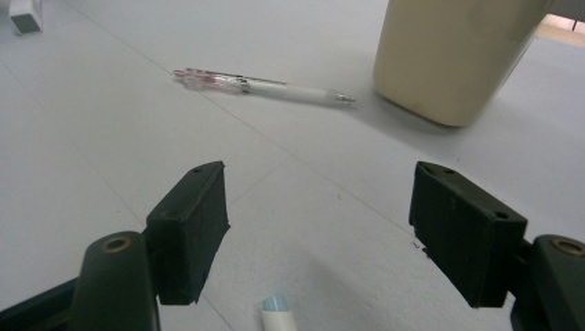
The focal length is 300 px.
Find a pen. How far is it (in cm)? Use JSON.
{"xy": [266, 86], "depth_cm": 23.3}
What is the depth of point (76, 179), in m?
0.180
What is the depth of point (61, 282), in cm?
14.0
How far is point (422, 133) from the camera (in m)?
0.210
